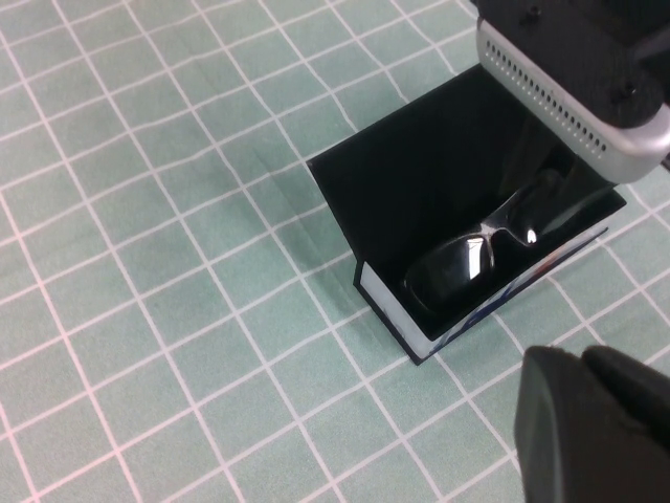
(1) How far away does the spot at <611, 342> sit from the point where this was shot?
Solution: Close to 40.2 cm.
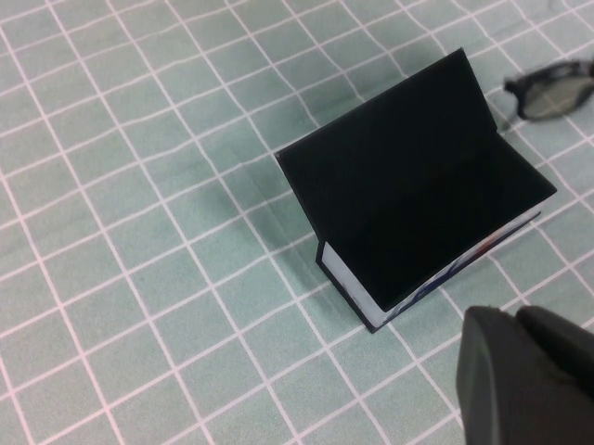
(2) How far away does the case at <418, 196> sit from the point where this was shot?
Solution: Close to 40.1 cm.
